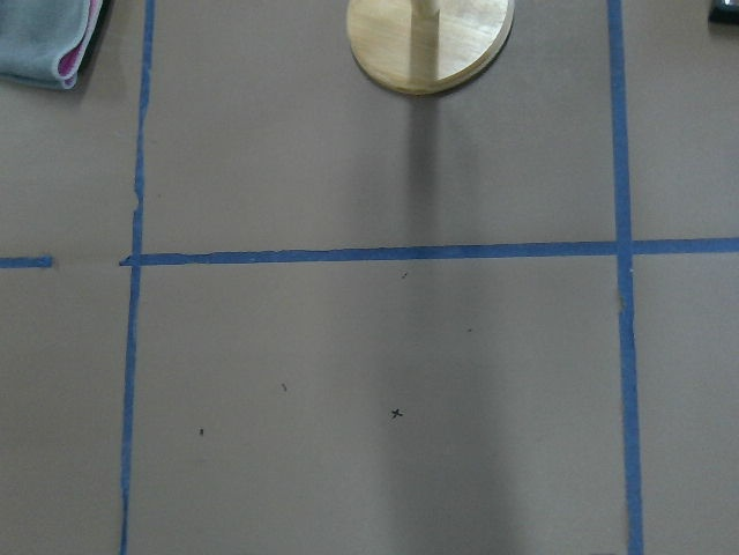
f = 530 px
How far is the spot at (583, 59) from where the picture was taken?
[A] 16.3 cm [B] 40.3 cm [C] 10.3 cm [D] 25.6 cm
B
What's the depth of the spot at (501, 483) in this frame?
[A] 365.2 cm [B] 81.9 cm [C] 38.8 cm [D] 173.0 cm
C
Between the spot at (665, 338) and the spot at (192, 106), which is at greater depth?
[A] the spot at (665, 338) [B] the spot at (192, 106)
B
